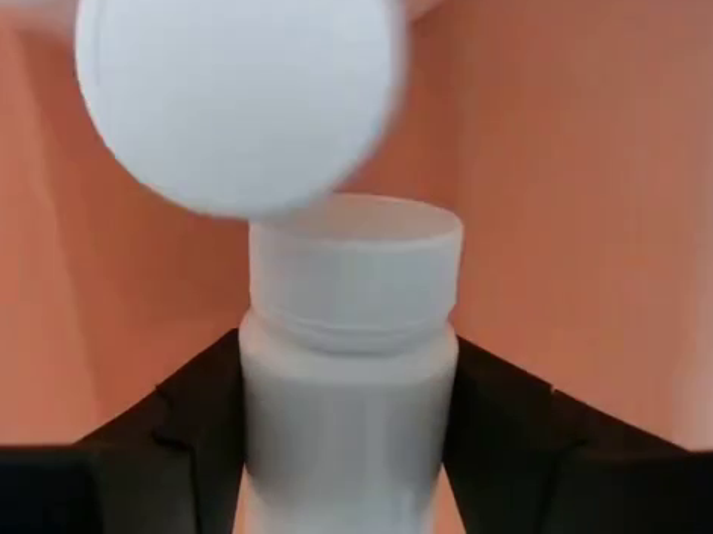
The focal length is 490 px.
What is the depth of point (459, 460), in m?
0.085
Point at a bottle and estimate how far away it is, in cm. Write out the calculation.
Pixel: (347, 332)
Edge pixels: (243, 361), (453, 371)
Size in the image = sqrt((453 - 243)^2 + (371 - 361)^2) = 210 px
Physical size ≈ 3.4 cm
Depth = focal length * physical size / size in the image = 490 * 3.4 / 210 = 7.9 cm
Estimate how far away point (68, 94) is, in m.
0.116
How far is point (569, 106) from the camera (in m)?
0.122
